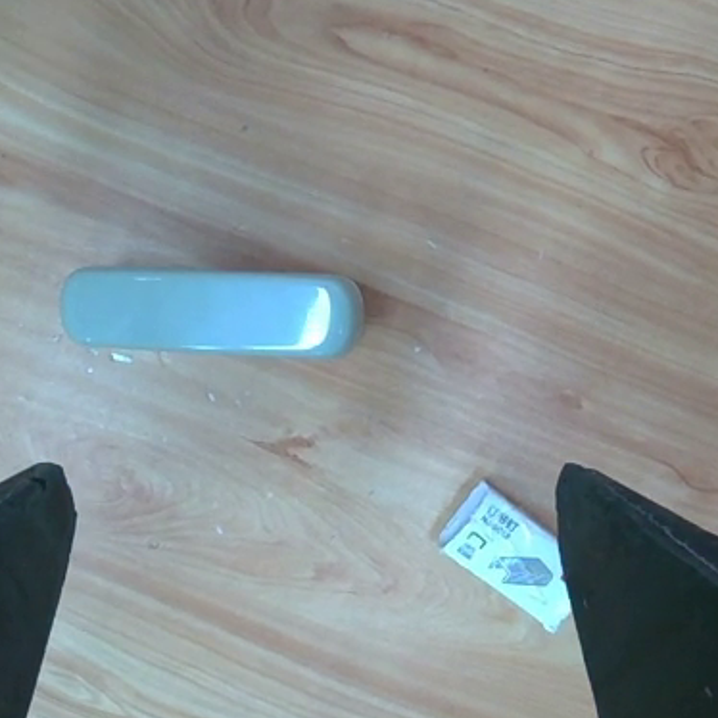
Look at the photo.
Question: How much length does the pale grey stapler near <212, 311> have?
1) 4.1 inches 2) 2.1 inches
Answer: 1

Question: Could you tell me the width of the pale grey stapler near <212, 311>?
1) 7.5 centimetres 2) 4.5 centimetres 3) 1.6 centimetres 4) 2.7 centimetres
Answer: 4

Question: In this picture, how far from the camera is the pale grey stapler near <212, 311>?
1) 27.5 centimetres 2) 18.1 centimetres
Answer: 1

